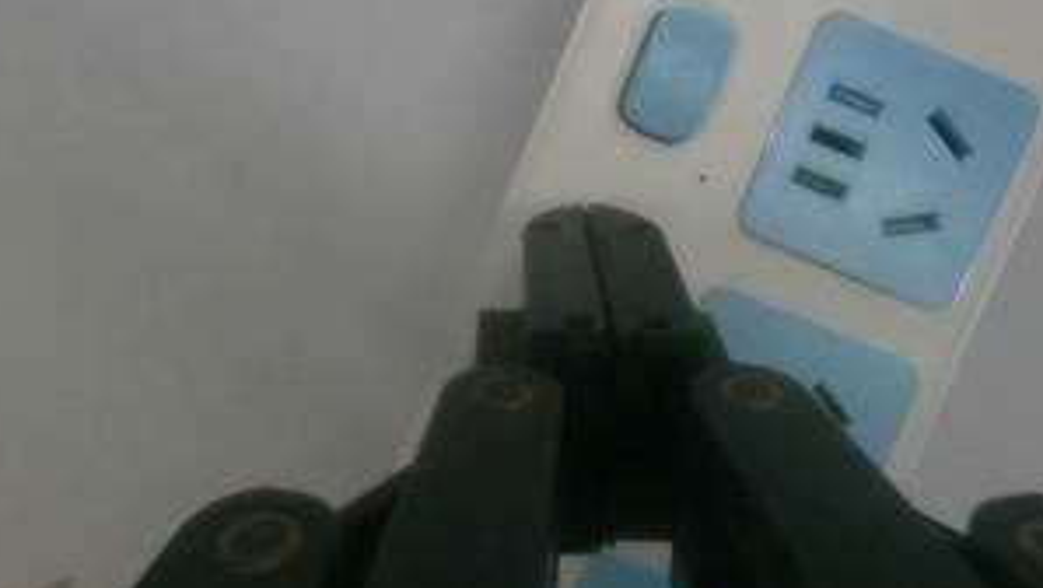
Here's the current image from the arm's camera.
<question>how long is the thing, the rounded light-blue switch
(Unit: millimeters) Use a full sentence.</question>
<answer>At its longest, the rounded light-blue switch measures roughly 20 millimeters.</answer>
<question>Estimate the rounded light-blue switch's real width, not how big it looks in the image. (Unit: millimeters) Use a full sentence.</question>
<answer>The physical width of the rounded light-blue switch comes out to 12 millimeters.</answer>
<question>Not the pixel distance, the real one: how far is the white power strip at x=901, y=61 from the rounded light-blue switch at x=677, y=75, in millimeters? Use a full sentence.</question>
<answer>A string stretched from the white power strip to the rounded light-blue switch would measure 32 millimeters.</answer>
